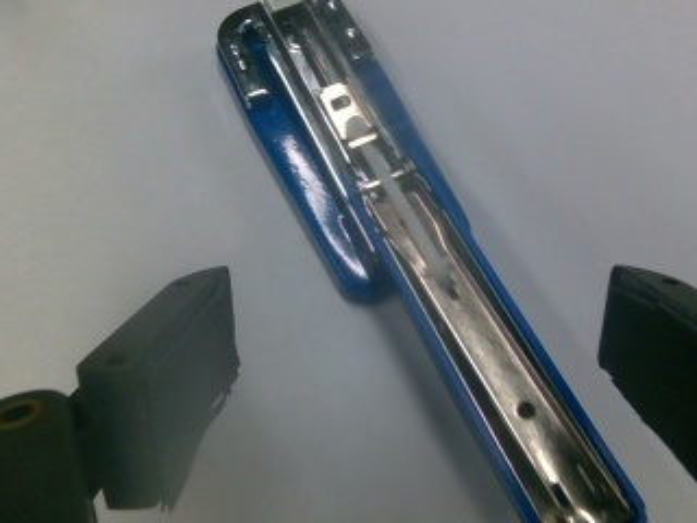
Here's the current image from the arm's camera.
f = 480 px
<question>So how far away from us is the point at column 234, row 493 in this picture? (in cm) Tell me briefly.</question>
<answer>I'd say 13.9 cm.</answer>
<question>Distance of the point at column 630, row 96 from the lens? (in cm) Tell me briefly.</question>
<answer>I'd say 18.0 cm.</answer>
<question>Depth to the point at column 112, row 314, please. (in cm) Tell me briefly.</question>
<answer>I'd say 16.3 cm.</answer>
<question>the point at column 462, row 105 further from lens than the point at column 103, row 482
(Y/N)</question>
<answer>Y</answer>
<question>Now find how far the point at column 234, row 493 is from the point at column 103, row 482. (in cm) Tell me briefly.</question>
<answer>I get 8.3 cm.</answer>
